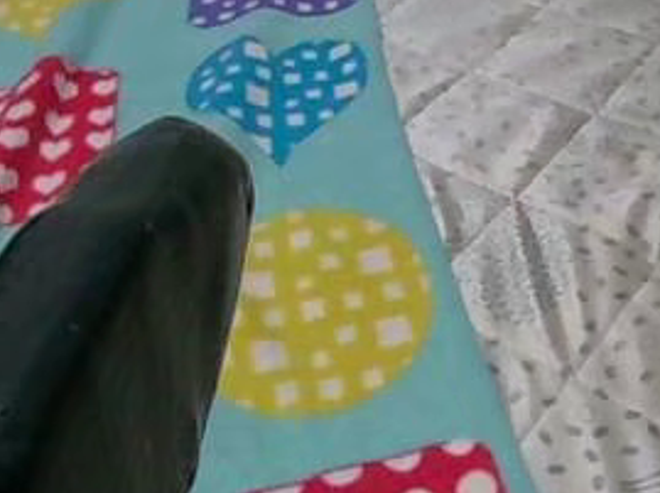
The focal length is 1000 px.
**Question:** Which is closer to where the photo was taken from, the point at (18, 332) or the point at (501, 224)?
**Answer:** point at (18, 332)

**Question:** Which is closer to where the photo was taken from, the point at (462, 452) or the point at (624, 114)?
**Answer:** point at (462, 452)

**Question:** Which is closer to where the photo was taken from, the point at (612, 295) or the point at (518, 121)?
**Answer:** point at (612, 295)

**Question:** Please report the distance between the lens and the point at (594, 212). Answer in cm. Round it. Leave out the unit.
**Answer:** 57

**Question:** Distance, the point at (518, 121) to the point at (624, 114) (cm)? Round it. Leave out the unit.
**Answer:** 7

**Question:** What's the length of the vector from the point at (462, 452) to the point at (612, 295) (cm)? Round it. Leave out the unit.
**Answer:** 13

